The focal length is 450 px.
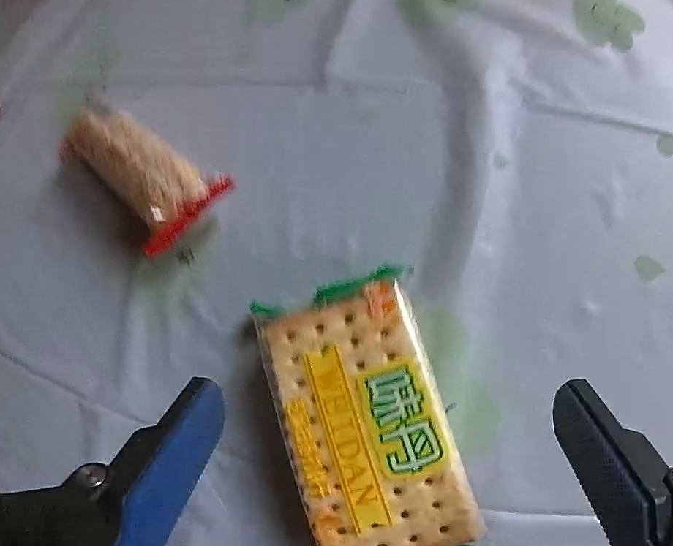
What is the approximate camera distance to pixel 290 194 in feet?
0.597

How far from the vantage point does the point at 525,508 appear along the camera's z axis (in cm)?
12.6

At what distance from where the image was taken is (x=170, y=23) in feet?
0.782

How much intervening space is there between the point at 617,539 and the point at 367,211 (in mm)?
141

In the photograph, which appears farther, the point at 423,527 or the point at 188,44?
the point at 188,44

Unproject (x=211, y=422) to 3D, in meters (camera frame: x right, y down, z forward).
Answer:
(-0.033, 0.038, 0.109)

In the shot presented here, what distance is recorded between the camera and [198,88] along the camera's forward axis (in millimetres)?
213

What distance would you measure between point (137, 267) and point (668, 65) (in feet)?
0.932

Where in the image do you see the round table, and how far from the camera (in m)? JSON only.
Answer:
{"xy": [611, 184], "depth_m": 0.160}

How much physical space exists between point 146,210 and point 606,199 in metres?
0.187

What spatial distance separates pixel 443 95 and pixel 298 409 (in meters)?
0.145

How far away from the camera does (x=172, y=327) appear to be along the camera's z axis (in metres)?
0.169

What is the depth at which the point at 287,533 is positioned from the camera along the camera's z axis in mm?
136

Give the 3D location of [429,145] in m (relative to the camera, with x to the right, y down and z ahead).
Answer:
(0.038, -0.053, 0.179)

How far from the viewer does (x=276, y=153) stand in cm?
19.0

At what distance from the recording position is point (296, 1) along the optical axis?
22.5 cm

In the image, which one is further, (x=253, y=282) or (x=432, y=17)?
(x=432, y=17)

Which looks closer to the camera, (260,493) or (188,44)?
(260,493)
